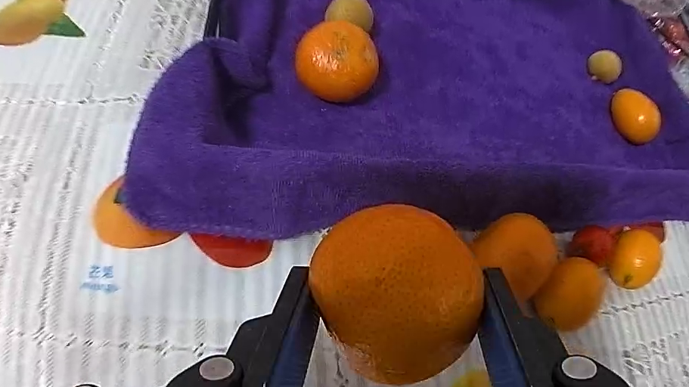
**Does nudging the small orange fruit at x=634, y=115 on its right side, as the camera sees it, move it farther or closer, relative to the mandarin at x=336, y=60?**
closer

**Suppose two copies of the small orange fruit at x=634, y=115 slid sideways at the same speed in opposite directions. Which way, right or left, is the one that exits the photo last going?**
left

